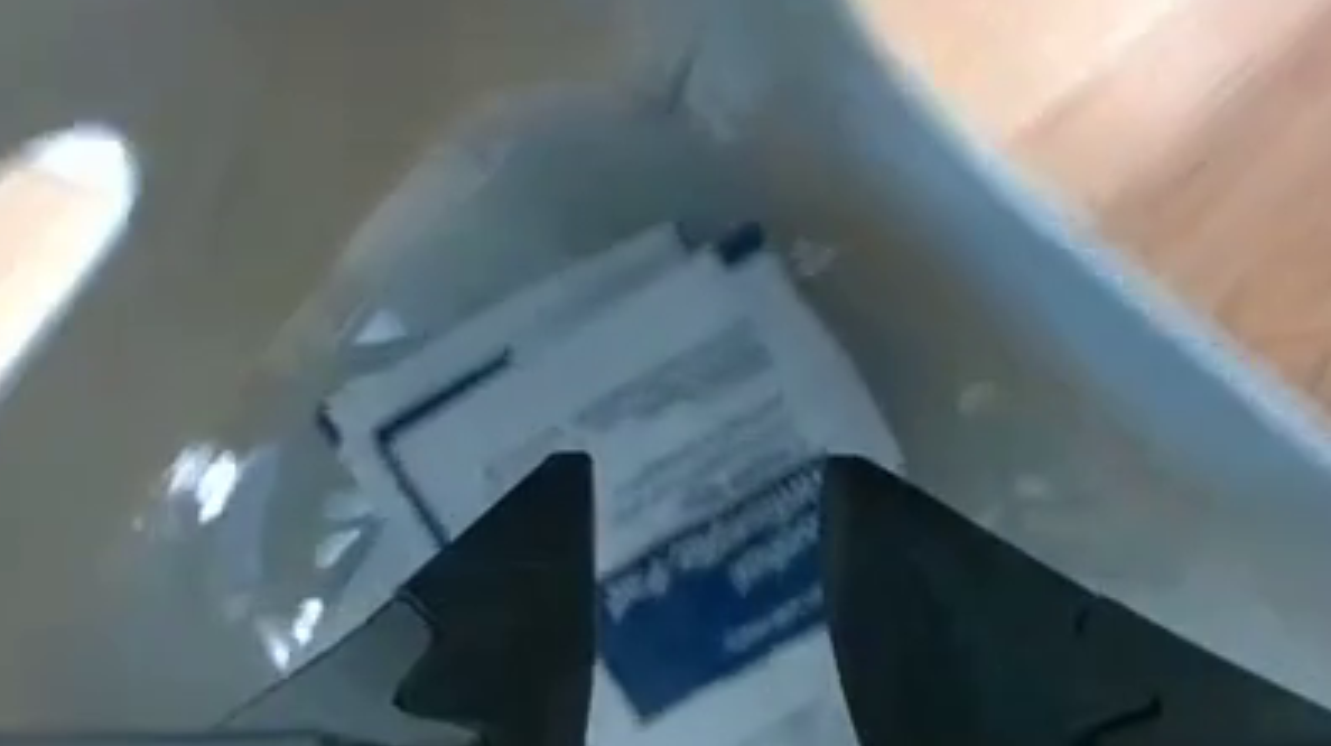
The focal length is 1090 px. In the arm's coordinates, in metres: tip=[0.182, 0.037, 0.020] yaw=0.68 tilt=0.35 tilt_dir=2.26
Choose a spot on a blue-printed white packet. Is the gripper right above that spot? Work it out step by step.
Blue-printed white packet: pixel (697, 384)
Where the gripper would land: (704, 481)
Error right in the picture: about -0.001 m
Error up in the picture: about 0.011 m
Picture right, in the arm's axes = (cos(yaw), sin(yaw)) = (cos(0.68), sin(0.68)) = (0.778, 0.629)
Picture up, in the arm's axes = (-sin(yaw), cos(yaw)) = (-0.629, 0.778)
Move = error right * picture right + error up * picture up = -0.001 * (0.778, 0.629) + 0.011 * (-0.629, 0.778) = (-0.008, 0.008) m
Target = tip + move = (0.182, 0.037) + (-0.008, 0.008) = (0.174, 0.045) m
Distance to move = sqrt((-0.008)^2 + 0.008^2) = 0.011 m
Lined up (within 0.02 m)? 0.011 < 0.02, so yes
